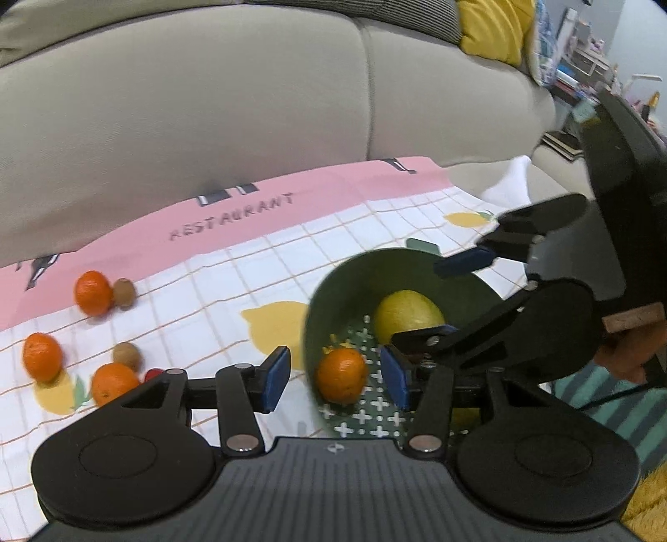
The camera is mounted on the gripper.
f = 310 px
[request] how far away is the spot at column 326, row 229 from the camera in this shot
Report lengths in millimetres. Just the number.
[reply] 379
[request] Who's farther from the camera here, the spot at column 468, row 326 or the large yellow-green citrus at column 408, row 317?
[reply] large yellow-green citrus at column 408, row 317
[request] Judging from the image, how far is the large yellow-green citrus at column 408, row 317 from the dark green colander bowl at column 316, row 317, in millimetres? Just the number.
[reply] 77
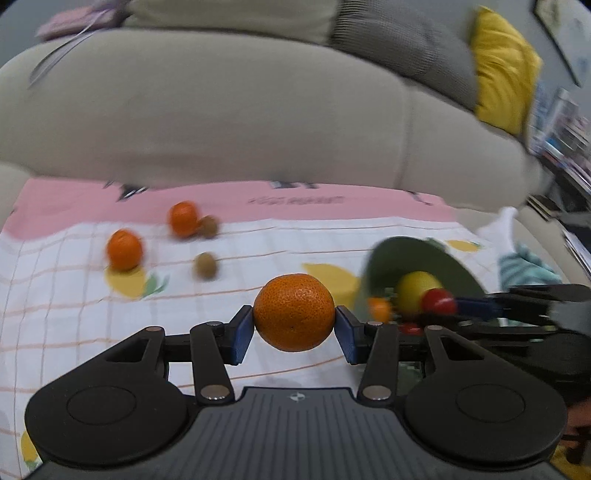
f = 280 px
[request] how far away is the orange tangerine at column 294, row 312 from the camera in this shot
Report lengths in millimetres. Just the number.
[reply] 131
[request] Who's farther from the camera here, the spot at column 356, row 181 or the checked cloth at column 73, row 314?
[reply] spot at column 356, row 181
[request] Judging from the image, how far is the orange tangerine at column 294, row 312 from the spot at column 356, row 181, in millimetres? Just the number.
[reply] 475
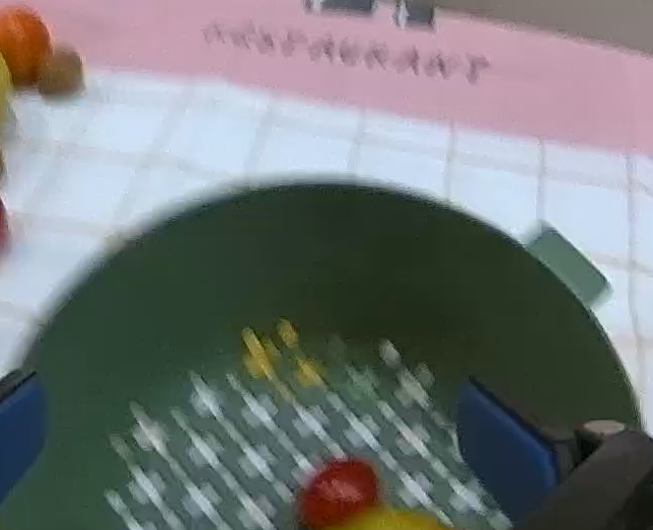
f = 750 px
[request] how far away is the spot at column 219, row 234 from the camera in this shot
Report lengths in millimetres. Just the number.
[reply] 262
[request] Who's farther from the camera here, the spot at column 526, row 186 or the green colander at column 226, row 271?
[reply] spot at column 526, row 186
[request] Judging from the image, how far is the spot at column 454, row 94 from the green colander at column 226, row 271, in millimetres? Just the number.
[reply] 205
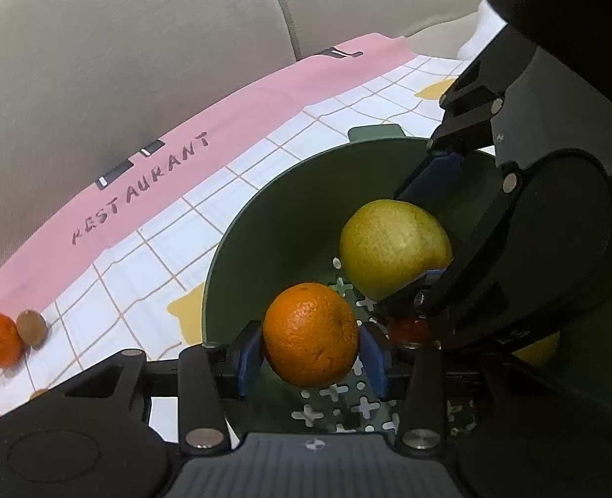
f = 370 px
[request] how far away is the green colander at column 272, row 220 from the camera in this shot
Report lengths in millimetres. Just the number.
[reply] 188
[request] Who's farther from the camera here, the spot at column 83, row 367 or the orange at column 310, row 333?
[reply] spot at column 83, row 367
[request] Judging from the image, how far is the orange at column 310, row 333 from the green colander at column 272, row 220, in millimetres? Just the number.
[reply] 75
